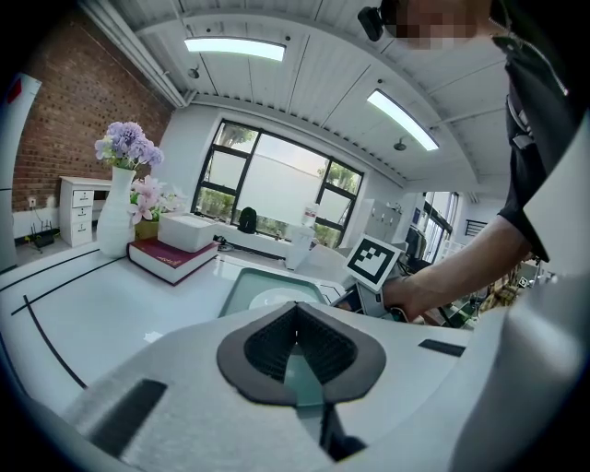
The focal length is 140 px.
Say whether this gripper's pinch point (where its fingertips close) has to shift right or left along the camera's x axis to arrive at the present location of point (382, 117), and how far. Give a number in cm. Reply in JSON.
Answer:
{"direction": "right", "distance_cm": 134.5}

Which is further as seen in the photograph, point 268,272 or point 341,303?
point 268,272

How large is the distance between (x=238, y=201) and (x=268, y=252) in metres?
1.25

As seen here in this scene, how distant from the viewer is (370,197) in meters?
3.07

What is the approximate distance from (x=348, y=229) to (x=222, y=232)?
110.33 inches

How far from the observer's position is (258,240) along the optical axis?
8.733 ft

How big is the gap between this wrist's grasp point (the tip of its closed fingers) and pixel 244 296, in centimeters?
24.2

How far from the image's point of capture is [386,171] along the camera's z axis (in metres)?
2.88

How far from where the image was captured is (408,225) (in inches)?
114.79

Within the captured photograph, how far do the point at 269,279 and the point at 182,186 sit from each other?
3.00m

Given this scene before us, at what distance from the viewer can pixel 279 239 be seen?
2928 millimetres

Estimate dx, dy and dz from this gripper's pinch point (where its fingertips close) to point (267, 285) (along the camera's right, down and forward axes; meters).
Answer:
(-0.086, 0.091, 0.270)

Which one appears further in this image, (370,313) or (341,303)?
(341,303)

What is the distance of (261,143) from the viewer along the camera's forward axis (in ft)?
8.72

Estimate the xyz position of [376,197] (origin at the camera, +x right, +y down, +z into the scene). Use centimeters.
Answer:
(200.6, -90.9, 310.3)

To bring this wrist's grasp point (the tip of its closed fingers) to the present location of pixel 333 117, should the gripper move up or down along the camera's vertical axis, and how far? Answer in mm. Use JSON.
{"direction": "up", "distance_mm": 2165}

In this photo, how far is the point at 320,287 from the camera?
481mm

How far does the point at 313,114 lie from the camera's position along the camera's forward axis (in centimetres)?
212.2

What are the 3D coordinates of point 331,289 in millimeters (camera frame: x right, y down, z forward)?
(134, 203, 490)

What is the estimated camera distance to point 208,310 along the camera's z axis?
0.720 ft

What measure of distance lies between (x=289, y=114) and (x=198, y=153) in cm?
194.1

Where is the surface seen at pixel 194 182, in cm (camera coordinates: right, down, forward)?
(-203.1, -105.7, 235.2)

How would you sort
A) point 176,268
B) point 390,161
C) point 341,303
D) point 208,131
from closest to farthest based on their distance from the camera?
point 341,303, point 176,268, point 208,131, point 390,161

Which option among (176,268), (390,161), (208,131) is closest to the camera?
(176,268)

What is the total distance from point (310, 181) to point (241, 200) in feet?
5.13

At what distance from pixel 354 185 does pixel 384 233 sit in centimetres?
136.6

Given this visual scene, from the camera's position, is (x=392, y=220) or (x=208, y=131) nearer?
(x=208, y=131)
